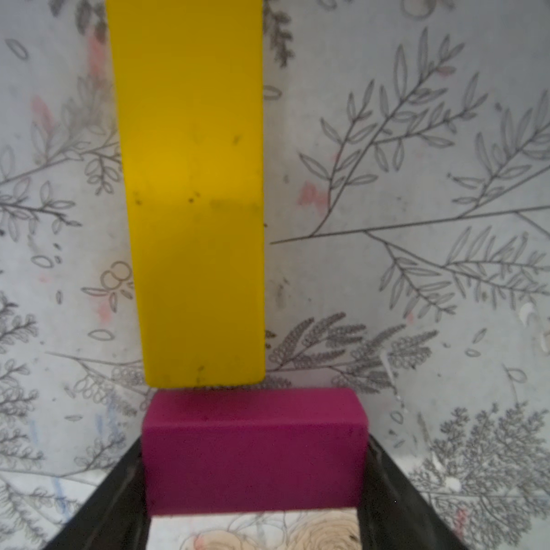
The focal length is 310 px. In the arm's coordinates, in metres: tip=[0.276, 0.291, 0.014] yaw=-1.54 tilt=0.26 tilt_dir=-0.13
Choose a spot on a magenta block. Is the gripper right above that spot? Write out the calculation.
Magenta block: at (253, 429)
Spot straight below the gripper: (257, 450)
Gap right in the picture ≈ -0.002 m
Gap up in the picture ≈ 0.015 m
Picture right, in the arm's axes = (cos(yaw), sin(yaw)) = (cos(-1.54), sin(-1.54)) = (0.031, -1.000)
Picture up, in the arm's axes = (-sin(yaw), cos(yaw)) = (1.000, 0.031)
Move = gap right * picture right + gap up * picture up = -0.002 * (0.031, -1.000) + 0.015 * (1.000, 0.031) = (0.015, 0.002) m
Target = tip + move = (0.276, 0.291) + (0.015, 0.002) = (0.291, 0.293) m
Distance to move = sqrt(0.015^2 + 0.002^2) = 0.015 m
Lined up (within 0.02 m)? 0.015 < 0.02, so yes
